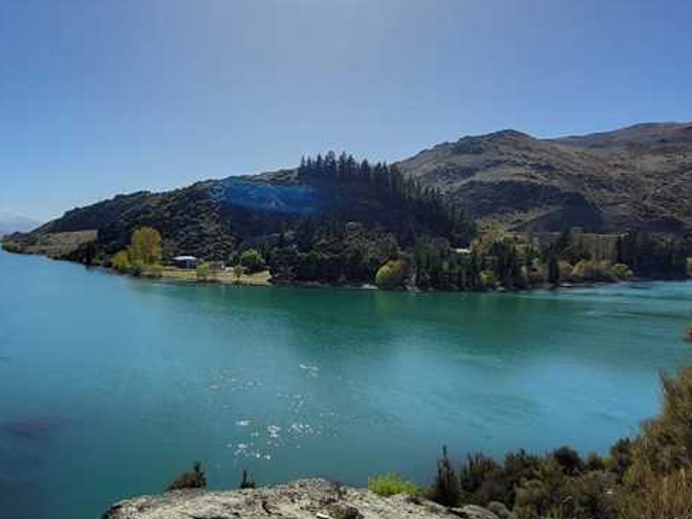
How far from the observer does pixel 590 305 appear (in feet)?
258

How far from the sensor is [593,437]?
2737 centimetres

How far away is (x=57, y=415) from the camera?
23058mm

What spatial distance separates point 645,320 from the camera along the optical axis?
213 ft

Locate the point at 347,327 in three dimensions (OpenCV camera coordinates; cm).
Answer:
(-32, 659, 5231)

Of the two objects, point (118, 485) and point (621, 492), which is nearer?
point (621, 492)

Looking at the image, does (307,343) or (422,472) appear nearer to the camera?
(422,472)

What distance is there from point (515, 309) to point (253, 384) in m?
48.3

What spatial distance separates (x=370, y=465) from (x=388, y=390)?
37.2 feet

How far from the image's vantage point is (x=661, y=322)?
6421 centimetres

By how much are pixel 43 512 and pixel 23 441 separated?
6417 mm

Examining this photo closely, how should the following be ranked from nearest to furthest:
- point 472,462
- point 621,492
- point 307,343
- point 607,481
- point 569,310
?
point 621,492, point 607,481, point 472,462, point 307,343, point 569,310

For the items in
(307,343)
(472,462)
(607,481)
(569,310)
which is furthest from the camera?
(569,310)

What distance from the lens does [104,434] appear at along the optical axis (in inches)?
848

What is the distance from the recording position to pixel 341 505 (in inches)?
427

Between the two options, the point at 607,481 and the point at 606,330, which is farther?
the point at 606,330

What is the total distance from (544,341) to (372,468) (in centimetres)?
3398

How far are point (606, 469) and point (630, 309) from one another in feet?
206

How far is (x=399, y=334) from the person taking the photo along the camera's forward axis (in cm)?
5003

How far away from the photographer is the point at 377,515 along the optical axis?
1058 cm

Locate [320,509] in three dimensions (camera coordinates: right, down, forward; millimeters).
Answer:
(-579, 4830, 10473)

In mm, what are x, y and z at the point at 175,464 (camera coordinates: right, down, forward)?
(-6442, 7663, 19311)

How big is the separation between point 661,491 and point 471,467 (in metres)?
10.2
